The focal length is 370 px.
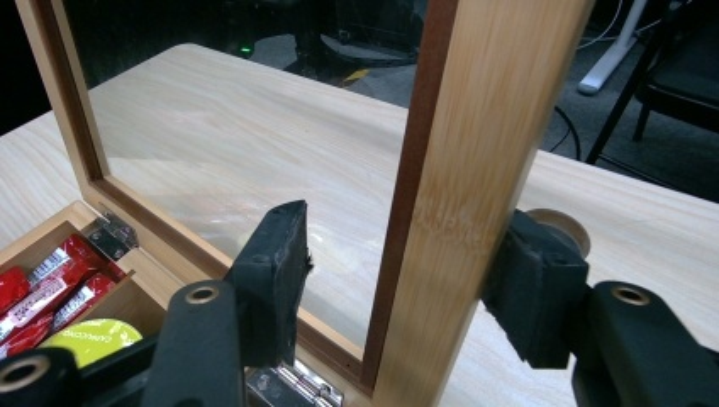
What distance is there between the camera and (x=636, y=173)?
1.116 meters

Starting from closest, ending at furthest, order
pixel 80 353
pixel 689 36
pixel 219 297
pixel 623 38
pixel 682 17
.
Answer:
pixel 219 297, pixel 80 353, pixel 682 17, pixel 689 36, pixel 623 38

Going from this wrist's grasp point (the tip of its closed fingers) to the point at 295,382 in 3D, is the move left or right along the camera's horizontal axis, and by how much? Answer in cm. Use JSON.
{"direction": "left", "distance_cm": 3.3}

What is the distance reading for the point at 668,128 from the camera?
48.41 inches

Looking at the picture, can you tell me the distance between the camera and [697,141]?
1182mm

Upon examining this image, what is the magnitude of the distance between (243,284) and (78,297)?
0.544 feet

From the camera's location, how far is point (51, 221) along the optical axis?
21.0cm

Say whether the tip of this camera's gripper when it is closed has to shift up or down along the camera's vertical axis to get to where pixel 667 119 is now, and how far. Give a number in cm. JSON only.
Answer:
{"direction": "up", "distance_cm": 29.4}

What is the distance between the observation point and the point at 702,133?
120.1 cm

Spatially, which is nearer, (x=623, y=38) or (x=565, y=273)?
(x=565, y=273)

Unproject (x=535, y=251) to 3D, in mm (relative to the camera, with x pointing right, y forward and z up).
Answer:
(34, 72, -9)

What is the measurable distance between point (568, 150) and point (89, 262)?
4.418ft

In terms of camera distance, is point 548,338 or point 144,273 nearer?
point 548,338

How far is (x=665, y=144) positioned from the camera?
118.4cm

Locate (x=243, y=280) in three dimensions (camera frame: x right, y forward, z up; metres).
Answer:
(-0.022, 0.070, -0.015)

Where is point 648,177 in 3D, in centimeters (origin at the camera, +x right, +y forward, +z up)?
(87.7, 110.6, 7.8)

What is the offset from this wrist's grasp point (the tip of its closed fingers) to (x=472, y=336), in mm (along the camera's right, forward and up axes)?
(58, 104, -72)

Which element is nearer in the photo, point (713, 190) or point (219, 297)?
point (219, 297)

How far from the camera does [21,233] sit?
0.312 metres

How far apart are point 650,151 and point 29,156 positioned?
151.0 centimetres

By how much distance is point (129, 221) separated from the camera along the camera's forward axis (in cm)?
19.1

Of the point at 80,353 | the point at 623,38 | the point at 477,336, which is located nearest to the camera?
the point at 80,353

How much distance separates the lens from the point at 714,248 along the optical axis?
9.34 inches

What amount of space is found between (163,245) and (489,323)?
0.185 metres

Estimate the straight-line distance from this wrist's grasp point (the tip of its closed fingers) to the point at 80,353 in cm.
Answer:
14.3

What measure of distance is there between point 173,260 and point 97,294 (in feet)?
0.157

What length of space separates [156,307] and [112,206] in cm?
6.5
